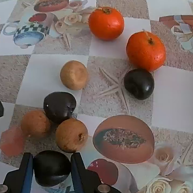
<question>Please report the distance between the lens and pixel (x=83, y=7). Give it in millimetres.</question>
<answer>Estimated at 194 millimetres.</answer>
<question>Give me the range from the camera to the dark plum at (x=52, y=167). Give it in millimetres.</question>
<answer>Close to 103 millimetres.</answer>
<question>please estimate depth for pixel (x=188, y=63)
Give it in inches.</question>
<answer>6.1 inches.</answer>
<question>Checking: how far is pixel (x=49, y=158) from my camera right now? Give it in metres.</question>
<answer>0.106 metres from the camera.</answer>
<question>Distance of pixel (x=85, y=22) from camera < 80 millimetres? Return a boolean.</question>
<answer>False</answer>
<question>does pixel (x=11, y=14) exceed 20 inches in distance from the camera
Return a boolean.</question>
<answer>False</answer>
